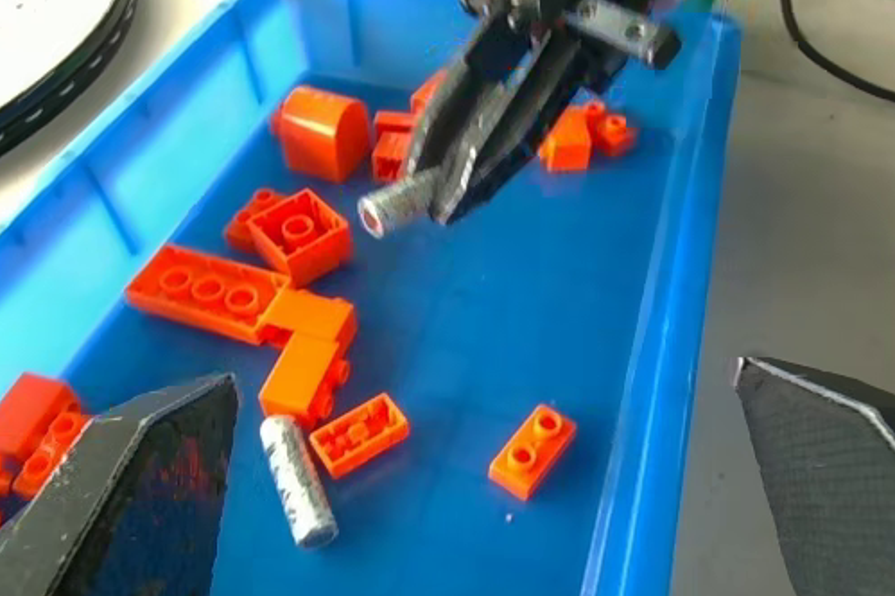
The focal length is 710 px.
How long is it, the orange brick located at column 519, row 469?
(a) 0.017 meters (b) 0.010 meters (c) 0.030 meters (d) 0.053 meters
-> (c)
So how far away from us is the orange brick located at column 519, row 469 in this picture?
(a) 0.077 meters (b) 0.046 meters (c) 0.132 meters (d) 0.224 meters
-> (d)
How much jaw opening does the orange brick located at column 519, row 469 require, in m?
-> 0.015 meters
